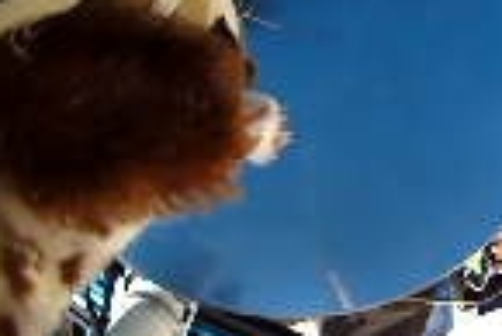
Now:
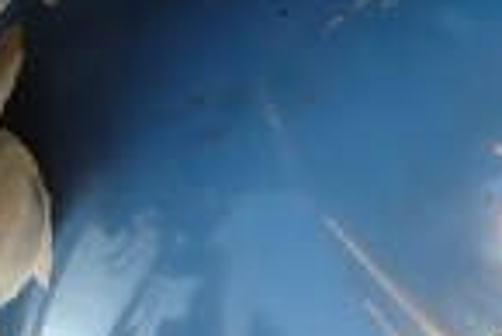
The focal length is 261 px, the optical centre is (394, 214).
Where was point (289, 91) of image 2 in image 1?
[320, 37]
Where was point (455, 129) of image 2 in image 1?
[391, 79]
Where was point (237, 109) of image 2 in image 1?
[300, 35]
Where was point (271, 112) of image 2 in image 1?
[311, 41]
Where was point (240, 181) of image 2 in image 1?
[290, 58]
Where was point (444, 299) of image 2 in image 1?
[370, 181]
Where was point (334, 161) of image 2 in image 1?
[328, 67]
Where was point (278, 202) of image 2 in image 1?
[300, 72]
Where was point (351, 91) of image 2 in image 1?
[343, 45]
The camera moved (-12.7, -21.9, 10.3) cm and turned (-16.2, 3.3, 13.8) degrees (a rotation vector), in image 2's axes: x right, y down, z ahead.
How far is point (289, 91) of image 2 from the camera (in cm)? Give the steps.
Match in image 1: (320, 37)
Lens distortion: too large to triangulate
Depth by eye ≈ 11.8 cm
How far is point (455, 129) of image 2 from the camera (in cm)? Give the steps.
Match in image 1: (391, 79)
Lens distortion: too large to triangulate
Depth by eye ≈ 18.6 cm
